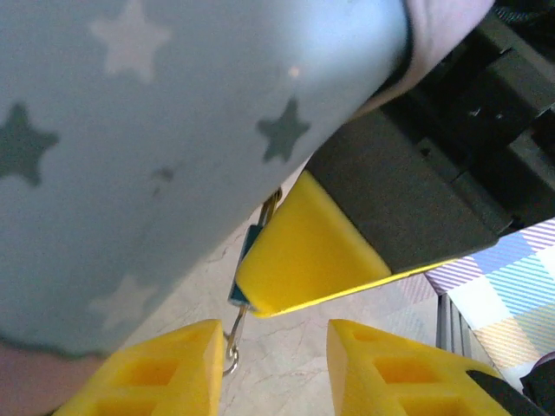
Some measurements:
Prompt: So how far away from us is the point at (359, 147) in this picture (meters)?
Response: Approx. 0.098 meters

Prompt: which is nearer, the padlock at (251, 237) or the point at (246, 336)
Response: The padlock at (251, 237)

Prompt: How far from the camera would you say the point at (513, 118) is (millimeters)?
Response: Approx. 89 millimeters

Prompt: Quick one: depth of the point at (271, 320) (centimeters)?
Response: Approx. 22.8 centimeters

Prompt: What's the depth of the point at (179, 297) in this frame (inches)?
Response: Approx. 7.1 inches

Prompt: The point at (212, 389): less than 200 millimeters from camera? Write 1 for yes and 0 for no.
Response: 1

